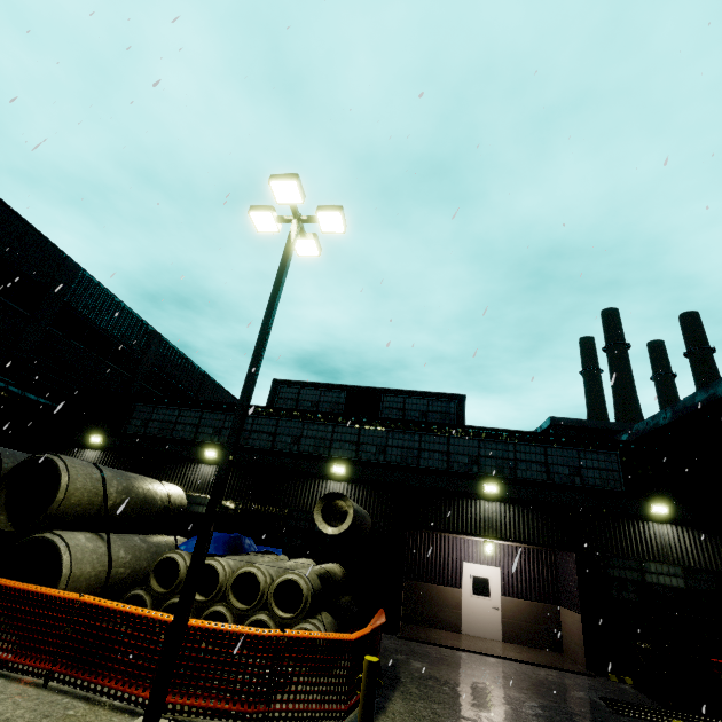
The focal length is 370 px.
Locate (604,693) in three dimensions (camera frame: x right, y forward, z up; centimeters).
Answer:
(659, 990, -904)

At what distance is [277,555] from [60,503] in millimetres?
6763

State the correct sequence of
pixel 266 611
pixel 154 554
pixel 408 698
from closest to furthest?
pixel 408 698
pixel 266 611
pixel 154 554

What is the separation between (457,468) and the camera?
15.2 m

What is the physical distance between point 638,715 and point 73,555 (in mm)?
13441

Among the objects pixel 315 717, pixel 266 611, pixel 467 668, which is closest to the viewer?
pixel 315 717

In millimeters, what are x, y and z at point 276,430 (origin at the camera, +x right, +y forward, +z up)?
(-3900, 16920, -3229)

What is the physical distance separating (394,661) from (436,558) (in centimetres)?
600

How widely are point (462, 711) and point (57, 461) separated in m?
11.1

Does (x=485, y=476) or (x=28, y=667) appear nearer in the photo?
(x=28, y=667)

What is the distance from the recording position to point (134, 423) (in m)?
18.0

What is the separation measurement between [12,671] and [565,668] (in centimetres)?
1413

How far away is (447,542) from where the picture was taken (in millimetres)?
15637

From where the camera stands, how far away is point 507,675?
10.2 meters

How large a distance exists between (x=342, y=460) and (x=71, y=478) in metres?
9.28

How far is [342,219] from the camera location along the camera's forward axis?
9.06 m

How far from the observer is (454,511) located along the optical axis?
1433 cm

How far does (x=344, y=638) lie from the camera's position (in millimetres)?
6488

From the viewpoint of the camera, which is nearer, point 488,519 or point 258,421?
point 488,519

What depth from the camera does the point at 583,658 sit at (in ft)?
39.3

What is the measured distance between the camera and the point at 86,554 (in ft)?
29.0

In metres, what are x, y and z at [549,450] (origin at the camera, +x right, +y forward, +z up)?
(7.73, 15.04, -3.72)
